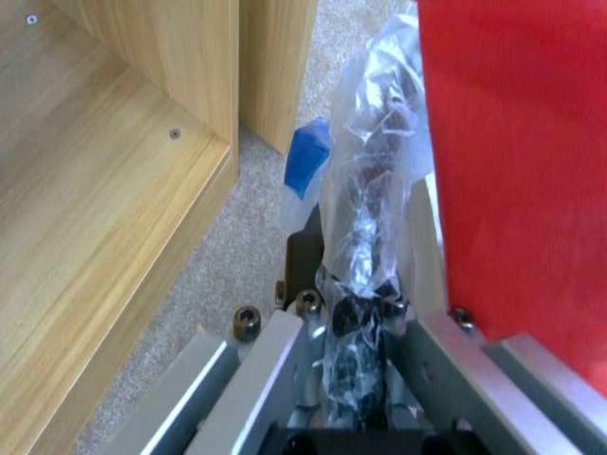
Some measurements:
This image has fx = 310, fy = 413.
1. what is distance of the spot at (21, 45) to the camera
Measure in inches. A rough figure will do.
17 inches.
2. Compute the depth of the spot at (139, 374) in camera coordinates. Measure in inches. A rough figure will do.
16 inches.
3. How far do you reckon the spot at (21, 45) is from the spot at (103, 387), in inches? A rough figure will do.
15 inches.
4. Depth of the spot at (52, 325) from the viewer, in inches? A rough figure will do.
13 inches.
